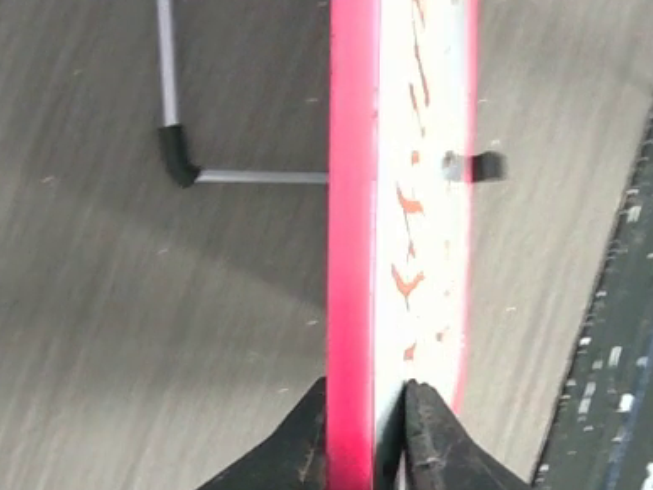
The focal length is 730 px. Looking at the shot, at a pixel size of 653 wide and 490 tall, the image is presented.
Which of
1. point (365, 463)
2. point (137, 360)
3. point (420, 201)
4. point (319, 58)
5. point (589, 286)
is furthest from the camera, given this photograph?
point (589, 286)

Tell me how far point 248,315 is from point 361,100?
0.815 feet

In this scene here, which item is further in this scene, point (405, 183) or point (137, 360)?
point (137, 360)

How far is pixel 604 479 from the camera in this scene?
44.5 cm

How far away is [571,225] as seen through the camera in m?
0.428

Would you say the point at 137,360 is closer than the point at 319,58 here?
Yes

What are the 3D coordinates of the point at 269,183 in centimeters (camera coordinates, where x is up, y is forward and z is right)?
(2.7, 34.0, -2.5)

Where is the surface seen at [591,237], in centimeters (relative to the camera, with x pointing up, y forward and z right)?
(0.5, 43.6, 16.2)

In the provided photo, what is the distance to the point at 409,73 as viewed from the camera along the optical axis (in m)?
0.122

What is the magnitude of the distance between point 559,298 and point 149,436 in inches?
9.74

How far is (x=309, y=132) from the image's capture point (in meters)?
0.349

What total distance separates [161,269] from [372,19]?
0.238 m

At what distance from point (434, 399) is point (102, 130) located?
0.224 m

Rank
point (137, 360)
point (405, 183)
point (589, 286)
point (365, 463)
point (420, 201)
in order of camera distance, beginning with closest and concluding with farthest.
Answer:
point (365, 463), point (405, 183), point (420, 201), point (137, 360), point (589, 286)

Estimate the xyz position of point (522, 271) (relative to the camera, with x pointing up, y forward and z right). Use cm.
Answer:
(-1.5, 41.1, 11.3)

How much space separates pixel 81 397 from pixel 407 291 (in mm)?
218

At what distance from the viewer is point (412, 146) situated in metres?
0.127

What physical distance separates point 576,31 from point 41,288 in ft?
1.060

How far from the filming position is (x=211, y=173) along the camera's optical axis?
32.7 cm

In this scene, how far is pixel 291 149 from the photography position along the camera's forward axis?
34.5 cm

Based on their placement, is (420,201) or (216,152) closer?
(420,201)

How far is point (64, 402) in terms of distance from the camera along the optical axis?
0.300 metres

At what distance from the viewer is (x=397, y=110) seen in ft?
0.358
